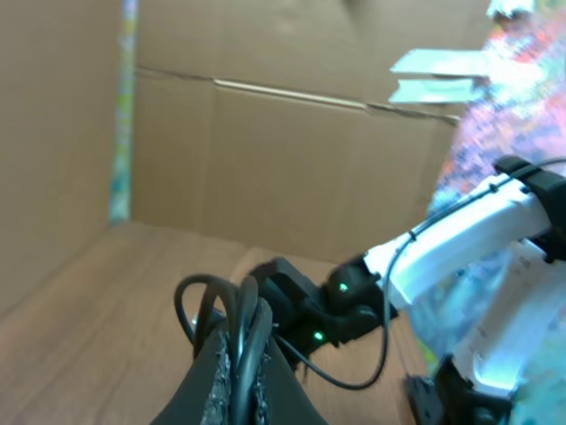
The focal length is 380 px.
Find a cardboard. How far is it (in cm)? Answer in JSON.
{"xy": [289, 170], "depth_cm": 100.9}
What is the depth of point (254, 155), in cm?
100.8
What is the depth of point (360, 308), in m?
0.426
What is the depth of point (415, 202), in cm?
98.7
